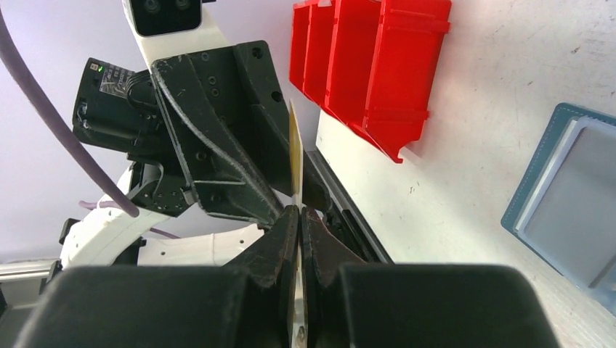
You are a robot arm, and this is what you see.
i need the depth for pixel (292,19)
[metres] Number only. 0.593
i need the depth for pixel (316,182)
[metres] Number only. 0.171
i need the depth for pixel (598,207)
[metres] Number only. 0.186
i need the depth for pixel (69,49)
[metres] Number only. 0.557
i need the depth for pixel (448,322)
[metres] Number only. 0.030
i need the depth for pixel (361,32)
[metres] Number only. 0.402
